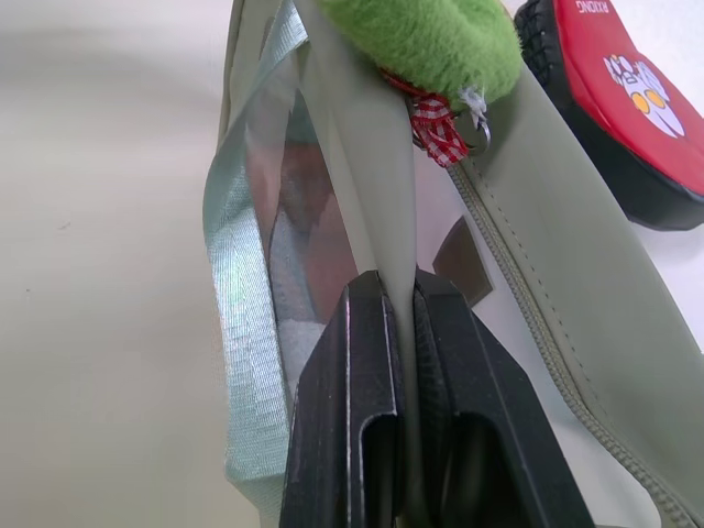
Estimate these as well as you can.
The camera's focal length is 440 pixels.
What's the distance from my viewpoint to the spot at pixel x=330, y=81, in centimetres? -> 9.6 centimetres or so.
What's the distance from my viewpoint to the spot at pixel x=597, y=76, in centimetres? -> 34.1 centimetres or so.
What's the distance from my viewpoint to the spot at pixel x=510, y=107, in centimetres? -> 10.6 centimetres or so.
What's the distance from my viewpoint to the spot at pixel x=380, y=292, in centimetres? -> 7.7 centimetres or so.
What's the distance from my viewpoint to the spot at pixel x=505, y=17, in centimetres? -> 9.6 centimetres or so.
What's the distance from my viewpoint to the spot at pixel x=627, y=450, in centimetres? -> 8.8 centimetres or so.
